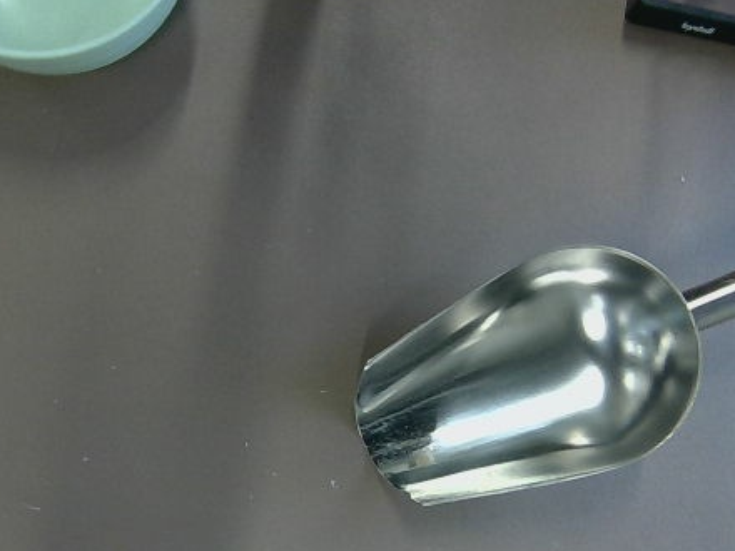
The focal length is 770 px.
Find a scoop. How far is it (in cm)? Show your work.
Position in the image: (530, 393)
Edges: (583, 248), (642, 455)
Apparent size = √((642 − 583)² + (455 − 248)²) = 215 px
Physical size ≈ 9.1 cm
Distance from the camera = focal length × physical size / apparent size = 770 × 9.1 / 215 = 32.6 cm
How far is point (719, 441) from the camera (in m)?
0.361
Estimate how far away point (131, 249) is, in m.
0.363
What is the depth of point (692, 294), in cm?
32.6
